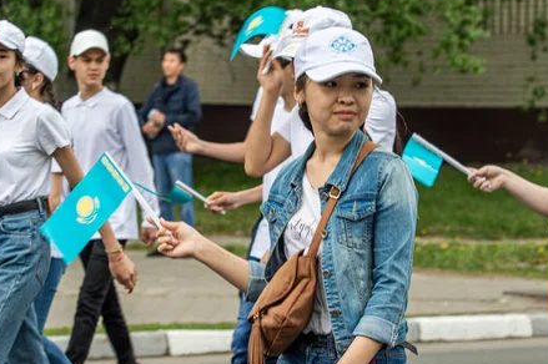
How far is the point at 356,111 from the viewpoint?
4940 mm

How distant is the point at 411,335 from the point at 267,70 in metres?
5.70

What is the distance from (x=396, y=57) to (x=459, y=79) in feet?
21.0

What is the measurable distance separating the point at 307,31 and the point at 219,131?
965 inches

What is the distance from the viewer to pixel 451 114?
30377 mm

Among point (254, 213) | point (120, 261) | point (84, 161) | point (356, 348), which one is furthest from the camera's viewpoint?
point (254, 213)

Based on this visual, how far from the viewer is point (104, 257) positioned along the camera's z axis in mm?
9737

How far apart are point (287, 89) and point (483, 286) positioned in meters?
7.77

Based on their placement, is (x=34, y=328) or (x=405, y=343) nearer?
(x=405, y=343)

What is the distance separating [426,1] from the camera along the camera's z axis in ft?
75.0

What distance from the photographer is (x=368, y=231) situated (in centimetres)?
481

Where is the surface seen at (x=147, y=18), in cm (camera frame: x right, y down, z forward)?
(-169, -220, 2364)

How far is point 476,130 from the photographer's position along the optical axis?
30.0 metres

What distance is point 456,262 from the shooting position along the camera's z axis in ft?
55.1

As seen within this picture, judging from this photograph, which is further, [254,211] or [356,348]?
[254,211]

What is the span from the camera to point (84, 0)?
84.1ft

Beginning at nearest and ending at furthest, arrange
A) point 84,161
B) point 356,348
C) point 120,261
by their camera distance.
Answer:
point 356,348
point 120,261
point 84,161

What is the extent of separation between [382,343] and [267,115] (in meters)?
2.87

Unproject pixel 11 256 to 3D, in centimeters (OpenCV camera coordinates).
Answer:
(-106, 30, 711)

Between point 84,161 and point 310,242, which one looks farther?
point 84,161

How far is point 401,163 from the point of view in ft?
16.1

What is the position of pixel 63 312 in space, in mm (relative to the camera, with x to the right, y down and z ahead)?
(-1635, 1011, 13665)

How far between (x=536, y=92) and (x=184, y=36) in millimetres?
5629
